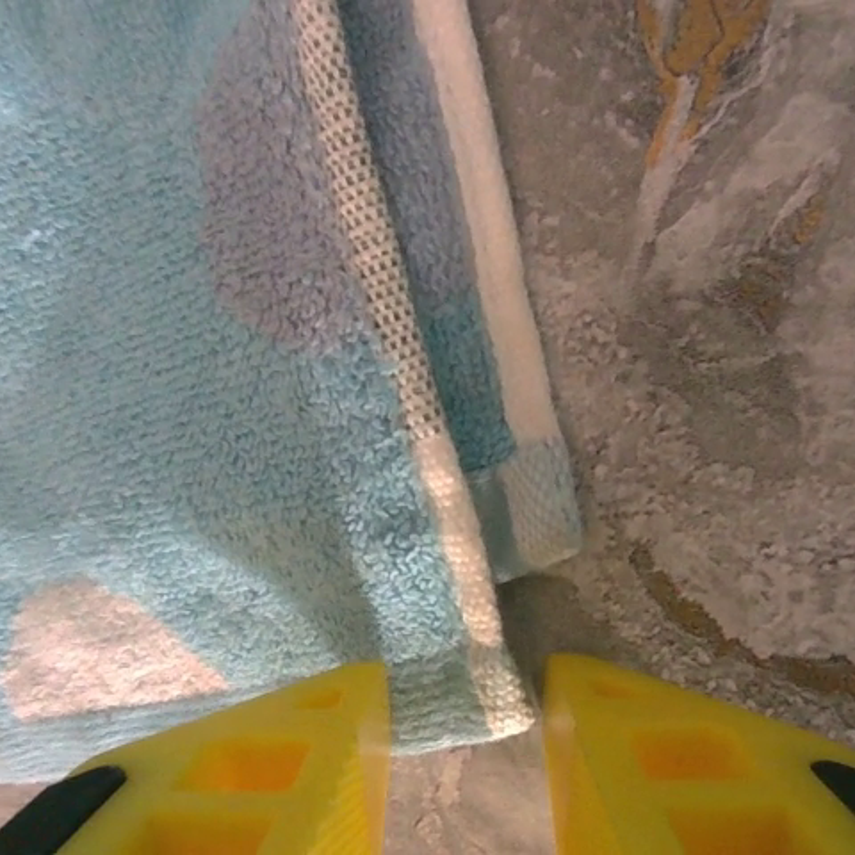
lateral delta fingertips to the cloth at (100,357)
Roughly 5.4 centimetres to the left.
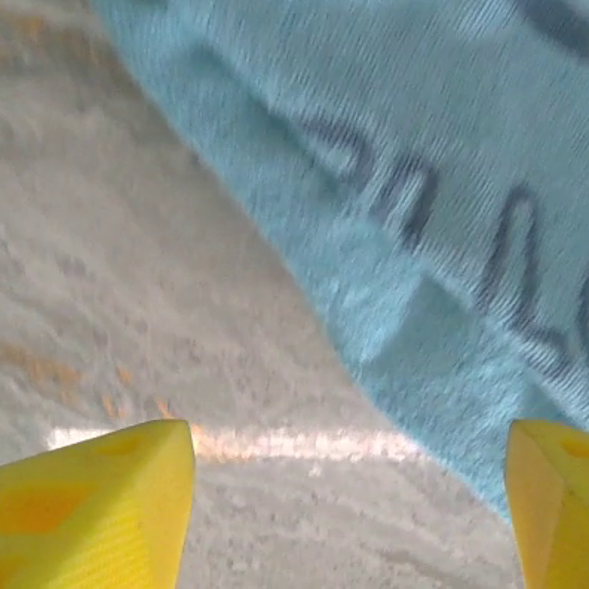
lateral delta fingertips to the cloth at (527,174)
Roughly 4.4 centimetres to the right.
